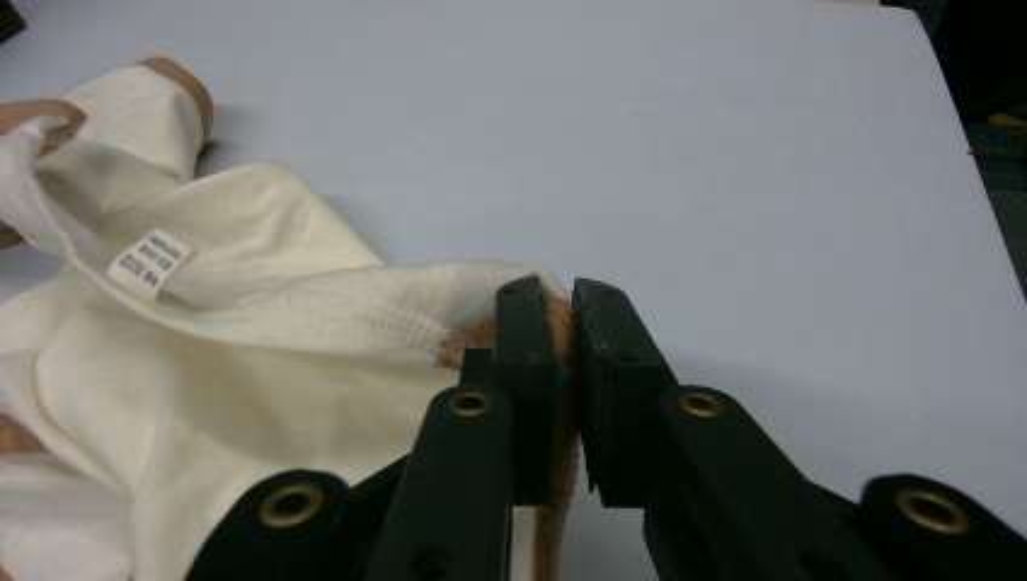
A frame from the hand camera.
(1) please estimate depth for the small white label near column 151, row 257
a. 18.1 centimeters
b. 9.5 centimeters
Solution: a
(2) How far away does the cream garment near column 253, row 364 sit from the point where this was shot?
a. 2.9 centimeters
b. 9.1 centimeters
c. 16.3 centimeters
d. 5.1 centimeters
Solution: c
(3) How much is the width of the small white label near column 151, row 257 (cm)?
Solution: 1.6 centimeters
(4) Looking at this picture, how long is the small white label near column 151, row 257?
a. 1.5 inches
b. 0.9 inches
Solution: b
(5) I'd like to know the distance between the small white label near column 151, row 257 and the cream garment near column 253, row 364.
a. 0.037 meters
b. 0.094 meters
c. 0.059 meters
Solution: c
